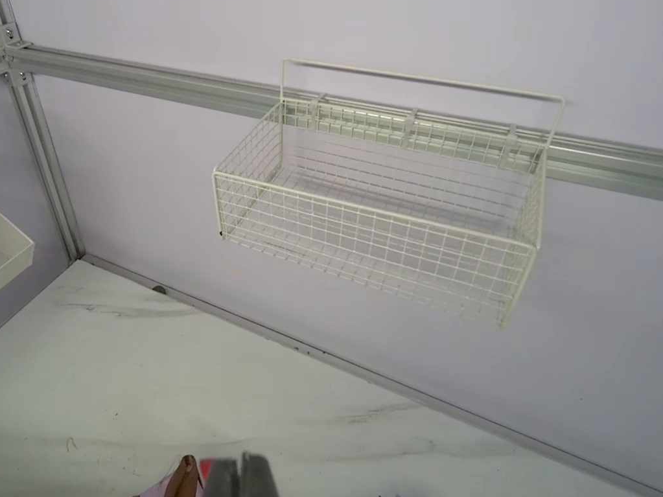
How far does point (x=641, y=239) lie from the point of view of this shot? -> The camera is 19.4 inches from point (x=641, y=239).
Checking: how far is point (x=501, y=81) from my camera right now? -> It's 17.5 inches away.
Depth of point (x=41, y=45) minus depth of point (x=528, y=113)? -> Point (x=41, y=45) is 5.4 inches farther back.
